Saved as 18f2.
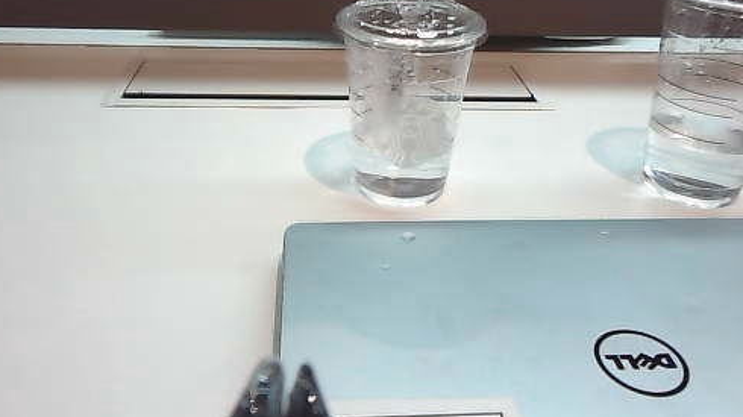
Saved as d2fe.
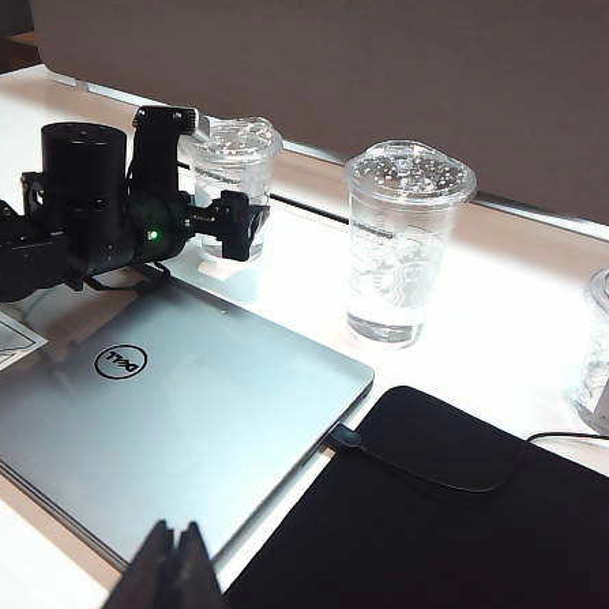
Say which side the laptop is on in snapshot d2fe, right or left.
left
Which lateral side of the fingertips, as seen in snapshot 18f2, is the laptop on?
right
